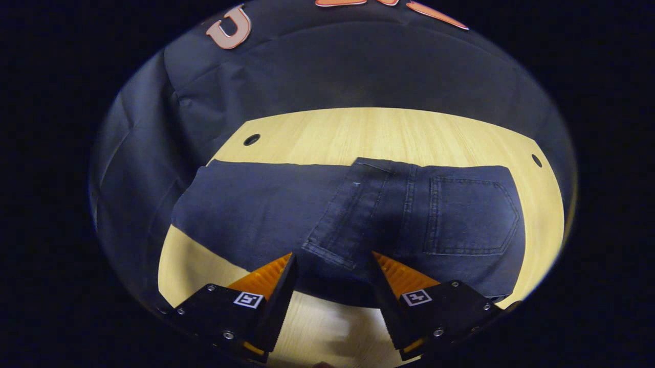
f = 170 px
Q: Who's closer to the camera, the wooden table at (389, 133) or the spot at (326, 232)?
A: The nearer one is the spot at (326, 232).
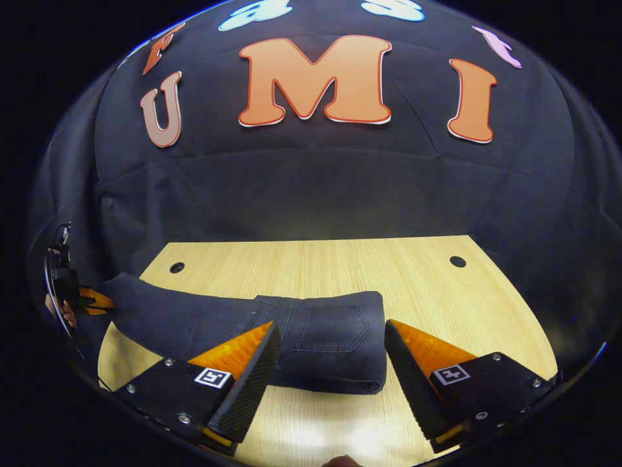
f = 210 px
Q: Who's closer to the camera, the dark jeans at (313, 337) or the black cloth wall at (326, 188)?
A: The nearer one is the dark jeans.
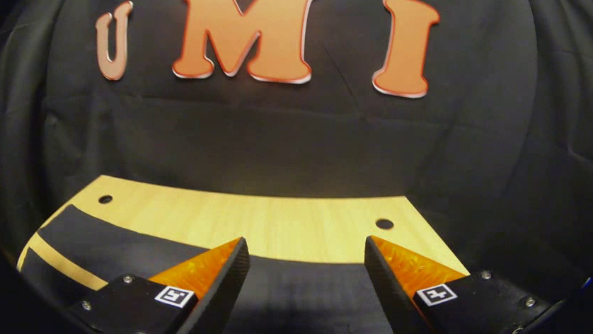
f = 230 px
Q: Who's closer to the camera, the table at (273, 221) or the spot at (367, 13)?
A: The nearer one is the spot at (367, 13).
